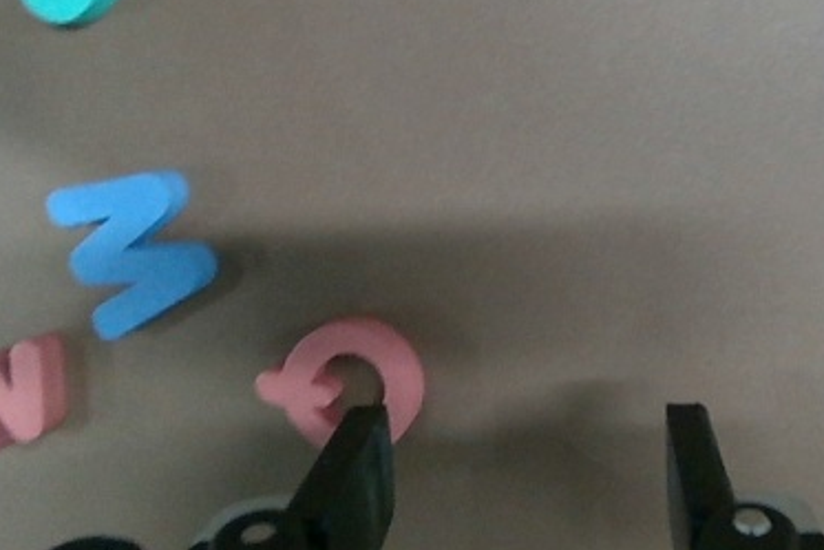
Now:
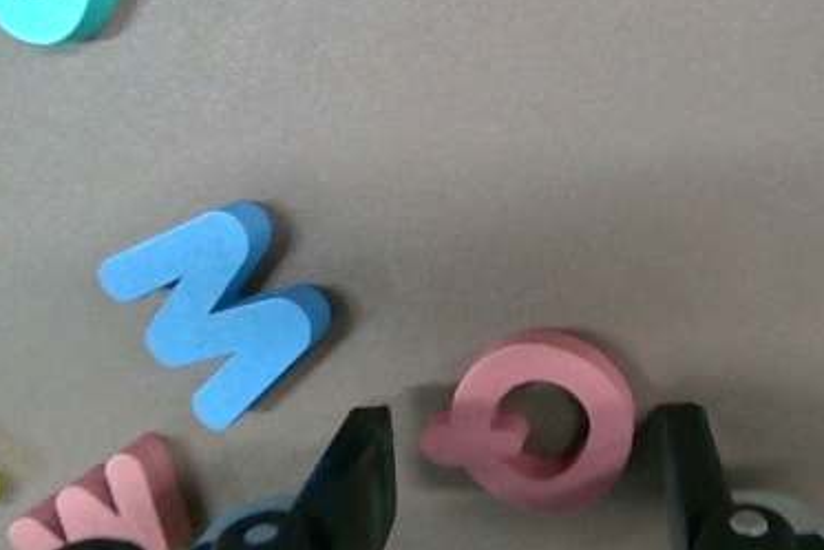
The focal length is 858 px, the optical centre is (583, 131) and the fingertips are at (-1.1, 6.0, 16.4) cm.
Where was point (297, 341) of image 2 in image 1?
[186, 285]
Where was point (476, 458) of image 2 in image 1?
[295, 403]
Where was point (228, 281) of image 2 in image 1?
[145, 228]
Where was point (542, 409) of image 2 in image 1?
[352, 375]
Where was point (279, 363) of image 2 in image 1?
[168, 299]
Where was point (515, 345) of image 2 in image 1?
[345, 324]
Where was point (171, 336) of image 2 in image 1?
[89, 260]
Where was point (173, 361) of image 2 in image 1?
[85, 279]
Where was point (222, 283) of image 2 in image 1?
[140, 229]
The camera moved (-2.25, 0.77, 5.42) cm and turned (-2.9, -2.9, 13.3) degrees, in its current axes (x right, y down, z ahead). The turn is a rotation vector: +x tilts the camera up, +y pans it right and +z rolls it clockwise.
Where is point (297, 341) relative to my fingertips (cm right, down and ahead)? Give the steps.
Same point in image 1: (186, 285)
Lens distortion: small
Without the rotation = (186, 285) rotated by (2.9, 2.9, -13.3) degrees = (280, 318)
Parallax in y = 318 − 341 = -23 px
Pixels from centre = 318 − 131 = 187 px
Depth = (focal length × move down − pixels from centre × move ahead) ÷ parallax = (858 × 0.77 − 187 × 5.42) ÷ (-23) = (660.66 − 1013.54) ÷ (-23) = -352.88 ÷ (-23) = 15.3 cm
Right of the camera = (x − centre x) × depth ÷ focal length = (297 − 583) × 15.3 ÷ 858 = -5.1 cm
Down from the camera = (y − centre y) × depth ÷ focal length = (341 − 131) × 15.3 ÷ 858 = 3.7 cm
From the fingertips = (right, down, depth) − fingertips = (-5.1, 3.7, 15.3) − (-1.1, 6.0, 16.4) = (-4.0, -2.3, -1.1) cm
Would the fingertips close on that exact spot? no
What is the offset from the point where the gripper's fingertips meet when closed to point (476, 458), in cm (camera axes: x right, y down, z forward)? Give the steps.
Same point in image 1: (295, 403)
Lens distortion: small
Without the rotation = (295, 403) rotated by (2.9, 2.9, -13.3) degrees = (409, 405)
Parallax in x = 409 − 476 = -67 px
Pixels from centre = 409 − 583 = -174 px
Depth = (focal length × move right − pixels from centre × move ahead) ÷ parallax = (858 × (-2.25) − (-174) × 5.42) ÷ (-67) = (-1930.5 − (-943.08)) ÷ (-67) = -987.42 ÷ (-67) = 14.7 cm
Right of the camera = (x − centre x) × depth ÷ focal length = (476 − 583) × 14.7 ÷ 858 = -1.8 cm
Down from the camera = (y − centre y) × depth ÷ focal length = (458 − 131) × 14.7 ÷ 858 = 5.6 cm
From the fingertips = (right, down, depth) − fingertips = (-1.8, 5.6, 14.7) − (-1.1, 6.0, 16.4) = (-0.7, -0.4, -1.7) cm
Would the fingertips close on that exact spot? yes
